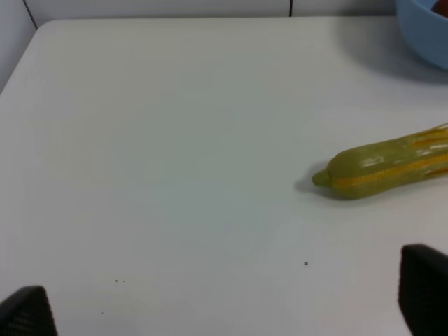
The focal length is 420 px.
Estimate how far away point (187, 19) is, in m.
0.606
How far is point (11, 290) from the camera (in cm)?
33.7
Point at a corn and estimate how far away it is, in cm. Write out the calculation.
Location: (385, 169)
Edge pixels: (377, 143), (389, 188)
Size in pixels = sqrt((389 - 377)^2 + (188 - 143)^2) = 47 px
Actual size: about 4.0 cm
Distance from the camera = focal length * actual size / size in pixels = 420 * 4.0 / 47 = 35.7 cm
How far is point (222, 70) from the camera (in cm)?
52.2
